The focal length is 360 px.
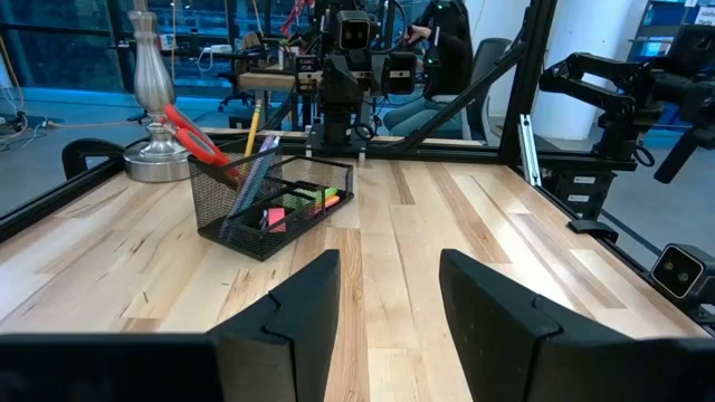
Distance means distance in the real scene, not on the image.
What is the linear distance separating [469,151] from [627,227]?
6.512ft

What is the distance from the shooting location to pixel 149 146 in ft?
1.94

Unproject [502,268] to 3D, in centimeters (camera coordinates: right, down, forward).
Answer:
(16.4, 7.4, 41.7)

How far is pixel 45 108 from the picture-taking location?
11.424 feet

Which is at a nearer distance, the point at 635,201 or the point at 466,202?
the point at 466,202

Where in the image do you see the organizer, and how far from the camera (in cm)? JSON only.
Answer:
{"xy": [219, 203], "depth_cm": 42.8}

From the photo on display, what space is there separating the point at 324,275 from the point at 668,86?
2.542ft

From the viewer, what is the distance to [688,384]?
36mm

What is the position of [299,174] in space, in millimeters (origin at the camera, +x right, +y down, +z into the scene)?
(-101, -50, 607)

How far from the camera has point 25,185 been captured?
222.5cm

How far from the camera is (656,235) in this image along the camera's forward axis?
211.4 centimetres

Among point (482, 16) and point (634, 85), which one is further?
point (482, 16)

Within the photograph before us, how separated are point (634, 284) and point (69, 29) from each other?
15.213ft

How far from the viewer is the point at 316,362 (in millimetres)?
75

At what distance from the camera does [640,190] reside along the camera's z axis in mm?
2771

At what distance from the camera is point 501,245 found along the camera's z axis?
464 millimetres

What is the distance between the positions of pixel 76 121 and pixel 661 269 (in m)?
4.22

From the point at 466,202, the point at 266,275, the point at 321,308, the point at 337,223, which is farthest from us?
the point at 466,202
